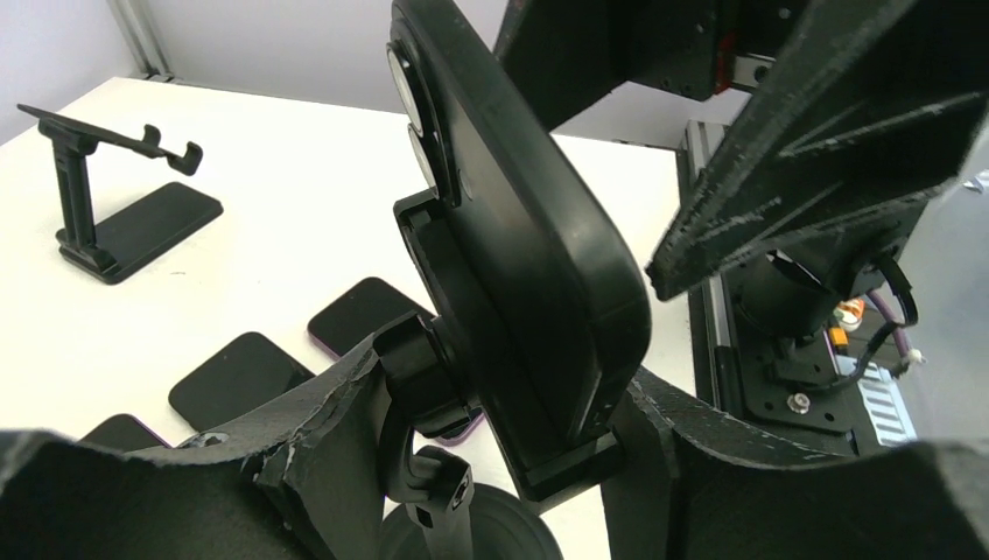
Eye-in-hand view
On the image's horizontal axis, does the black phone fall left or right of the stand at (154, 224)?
Right.
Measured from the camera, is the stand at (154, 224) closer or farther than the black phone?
Farther.
